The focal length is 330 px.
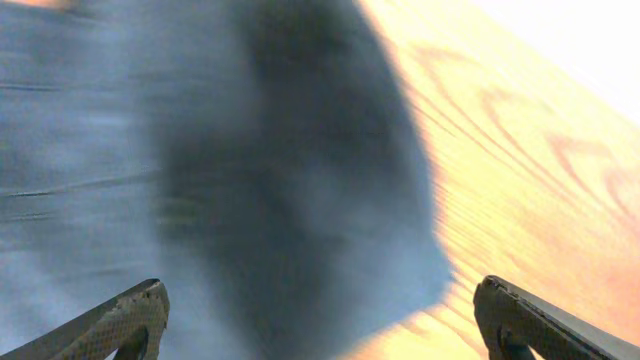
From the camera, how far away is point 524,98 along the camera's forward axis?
37.1 cm

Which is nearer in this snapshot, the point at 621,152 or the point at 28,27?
the point at 28,27

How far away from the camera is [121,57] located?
0.229 meters

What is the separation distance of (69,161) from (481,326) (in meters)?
0.251

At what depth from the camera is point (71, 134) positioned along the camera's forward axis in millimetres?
215

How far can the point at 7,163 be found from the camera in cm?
20.2

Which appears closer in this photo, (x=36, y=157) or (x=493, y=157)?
(x=36, y=157)

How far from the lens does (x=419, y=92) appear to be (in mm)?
324

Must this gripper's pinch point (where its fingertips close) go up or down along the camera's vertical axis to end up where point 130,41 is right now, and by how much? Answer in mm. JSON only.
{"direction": "up", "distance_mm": 134}

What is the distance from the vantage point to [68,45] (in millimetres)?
222

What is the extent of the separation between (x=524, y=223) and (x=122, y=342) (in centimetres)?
37.9

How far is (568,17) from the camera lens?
35.8 cm

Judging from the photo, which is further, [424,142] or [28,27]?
[424,142]

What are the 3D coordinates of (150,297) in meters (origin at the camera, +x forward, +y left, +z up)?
(0.086, 0.046, -0.031)

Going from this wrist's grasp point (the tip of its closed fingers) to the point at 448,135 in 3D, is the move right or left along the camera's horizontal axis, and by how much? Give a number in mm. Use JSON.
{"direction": "right", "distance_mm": 129}

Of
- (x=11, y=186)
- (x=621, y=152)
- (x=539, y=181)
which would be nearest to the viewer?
(x=11, y=186)

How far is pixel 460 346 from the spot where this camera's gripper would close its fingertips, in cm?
27.2

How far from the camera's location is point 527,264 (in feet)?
1.116

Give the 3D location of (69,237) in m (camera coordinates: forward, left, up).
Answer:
(0.207, 0.163, -0.037)

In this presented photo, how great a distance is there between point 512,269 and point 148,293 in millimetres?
352

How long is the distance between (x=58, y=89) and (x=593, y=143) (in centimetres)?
54.6

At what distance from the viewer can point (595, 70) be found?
385 mm

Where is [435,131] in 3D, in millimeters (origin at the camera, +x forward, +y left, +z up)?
(324, -113, 49)

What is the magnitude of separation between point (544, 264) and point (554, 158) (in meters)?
0.123

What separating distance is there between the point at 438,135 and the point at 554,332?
0.918 ft

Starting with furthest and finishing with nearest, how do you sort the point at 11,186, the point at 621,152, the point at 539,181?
the point at 621,152, the point at 539,181, the point at 11,186

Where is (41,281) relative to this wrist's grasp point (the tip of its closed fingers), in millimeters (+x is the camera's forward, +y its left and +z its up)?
(104, 173, -29)
